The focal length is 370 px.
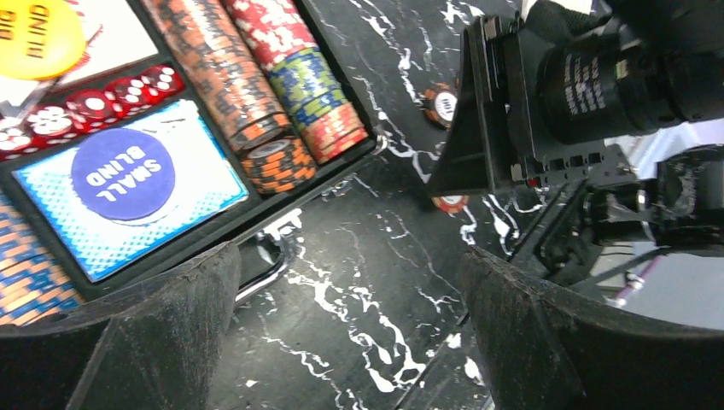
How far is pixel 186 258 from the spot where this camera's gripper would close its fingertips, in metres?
0.095

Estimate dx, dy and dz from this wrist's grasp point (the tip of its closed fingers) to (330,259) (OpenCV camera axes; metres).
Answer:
(-0.016, 0.019, 0.121)

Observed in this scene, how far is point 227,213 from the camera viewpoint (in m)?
0.216

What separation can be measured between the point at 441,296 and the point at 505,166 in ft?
0.454

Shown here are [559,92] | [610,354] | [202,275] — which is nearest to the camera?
[610,354]

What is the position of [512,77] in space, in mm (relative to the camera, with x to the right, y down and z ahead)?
(84, -70, 196)

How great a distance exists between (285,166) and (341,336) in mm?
131

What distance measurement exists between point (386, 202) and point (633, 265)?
30.3 cm

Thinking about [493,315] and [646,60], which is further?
[646,60]

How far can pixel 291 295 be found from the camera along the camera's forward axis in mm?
255

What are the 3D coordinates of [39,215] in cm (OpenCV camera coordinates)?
(-15.4, 0.3, 17.7)

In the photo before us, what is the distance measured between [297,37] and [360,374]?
9.25 inches

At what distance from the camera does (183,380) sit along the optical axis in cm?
10.1

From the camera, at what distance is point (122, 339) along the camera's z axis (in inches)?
2.92

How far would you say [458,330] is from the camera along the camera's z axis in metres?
0.317

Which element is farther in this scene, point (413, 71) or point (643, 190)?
point (643, 190)

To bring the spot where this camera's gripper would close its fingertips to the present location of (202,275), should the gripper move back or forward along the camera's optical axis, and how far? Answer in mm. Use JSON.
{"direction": "back", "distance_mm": 36}

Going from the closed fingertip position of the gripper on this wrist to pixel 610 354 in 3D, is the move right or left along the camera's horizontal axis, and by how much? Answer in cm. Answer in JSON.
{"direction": "right", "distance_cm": 4.6}

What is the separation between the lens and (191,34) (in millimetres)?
202

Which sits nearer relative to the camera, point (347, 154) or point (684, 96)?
point (684, 96)

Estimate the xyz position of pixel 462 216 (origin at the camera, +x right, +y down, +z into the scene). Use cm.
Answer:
(9.5, 0.7, 32.9)

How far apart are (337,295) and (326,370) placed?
52 millimetres

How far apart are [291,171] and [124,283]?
10.6 centimetres

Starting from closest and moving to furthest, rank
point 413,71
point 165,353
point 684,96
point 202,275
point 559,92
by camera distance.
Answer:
point 165,353
point 202,275
point 684,96
point 559,92
point 413,71

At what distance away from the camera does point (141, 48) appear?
0.207m

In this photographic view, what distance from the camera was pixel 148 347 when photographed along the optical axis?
0.274 feet

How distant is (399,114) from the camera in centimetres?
31.2
